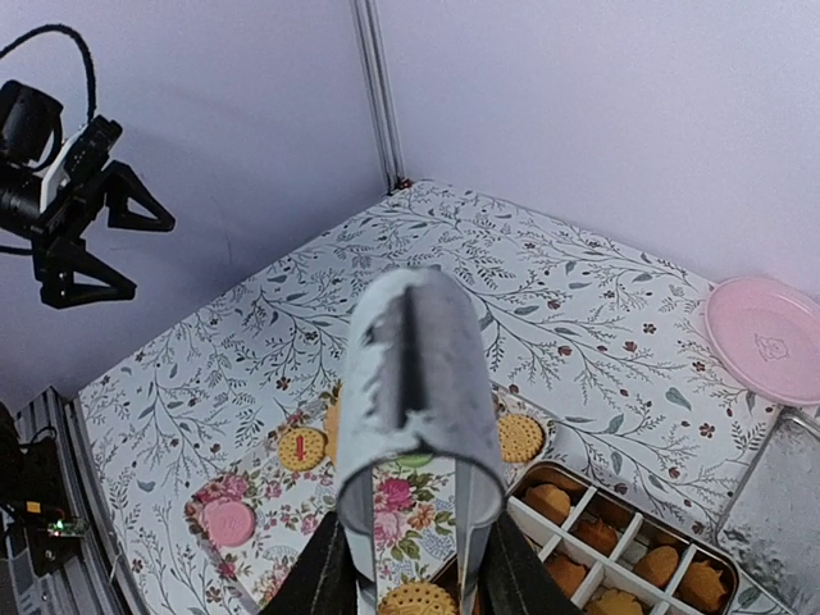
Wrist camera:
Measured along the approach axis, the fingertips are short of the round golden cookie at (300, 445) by 0.232 m.
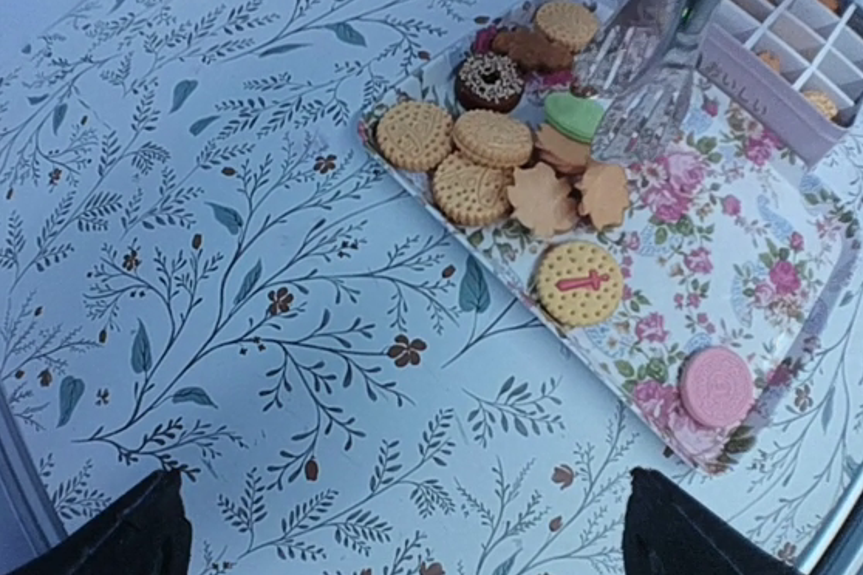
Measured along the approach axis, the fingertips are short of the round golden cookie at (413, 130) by 0.245 m.
